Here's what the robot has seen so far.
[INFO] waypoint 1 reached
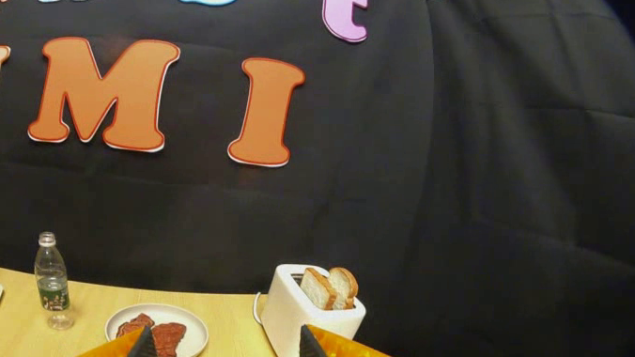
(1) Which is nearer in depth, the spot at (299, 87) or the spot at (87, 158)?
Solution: spot at (87, 158)
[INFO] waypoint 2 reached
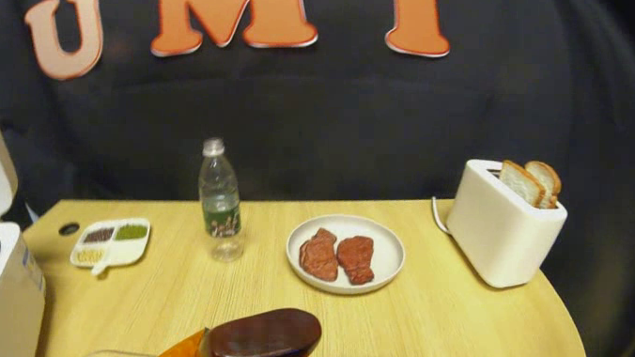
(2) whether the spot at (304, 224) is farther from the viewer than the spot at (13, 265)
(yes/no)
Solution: yes
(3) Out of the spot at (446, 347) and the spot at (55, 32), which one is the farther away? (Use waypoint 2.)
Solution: spot at (55, 32)
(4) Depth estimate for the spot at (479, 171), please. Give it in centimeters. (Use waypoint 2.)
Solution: 47.2
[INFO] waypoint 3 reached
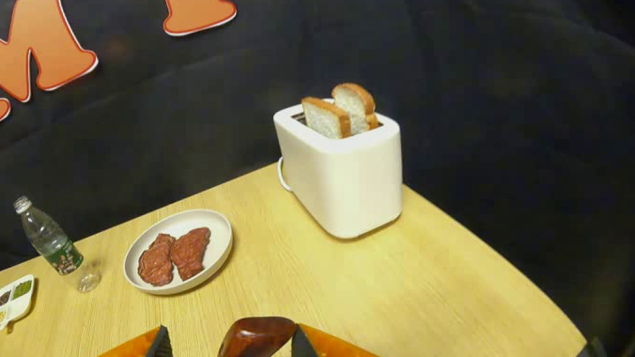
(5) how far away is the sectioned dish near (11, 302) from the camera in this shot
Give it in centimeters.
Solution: 33.0
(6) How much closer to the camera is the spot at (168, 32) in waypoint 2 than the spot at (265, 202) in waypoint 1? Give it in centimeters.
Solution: 22.0
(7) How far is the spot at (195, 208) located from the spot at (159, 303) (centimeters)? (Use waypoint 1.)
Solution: 27.4
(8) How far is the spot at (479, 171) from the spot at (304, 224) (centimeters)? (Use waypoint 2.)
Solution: 33.4
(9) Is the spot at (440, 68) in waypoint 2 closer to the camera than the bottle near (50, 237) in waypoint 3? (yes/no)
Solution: no
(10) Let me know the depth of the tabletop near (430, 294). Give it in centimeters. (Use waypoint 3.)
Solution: 30.2
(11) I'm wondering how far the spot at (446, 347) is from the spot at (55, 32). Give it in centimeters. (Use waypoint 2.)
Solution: 106.8
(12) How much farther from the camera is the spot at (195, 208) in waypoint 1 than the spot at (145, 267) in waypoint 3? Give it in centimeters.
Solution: 27.8
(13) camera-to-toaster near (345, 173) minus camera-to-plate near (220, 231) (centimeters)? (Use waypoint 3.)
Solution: -13.8
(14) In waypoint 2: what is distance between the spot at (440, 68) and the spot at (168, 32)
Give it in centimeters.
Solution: 60.2
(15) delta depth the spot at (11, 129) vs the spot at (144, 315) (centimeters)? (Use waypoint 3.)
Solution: 7.8
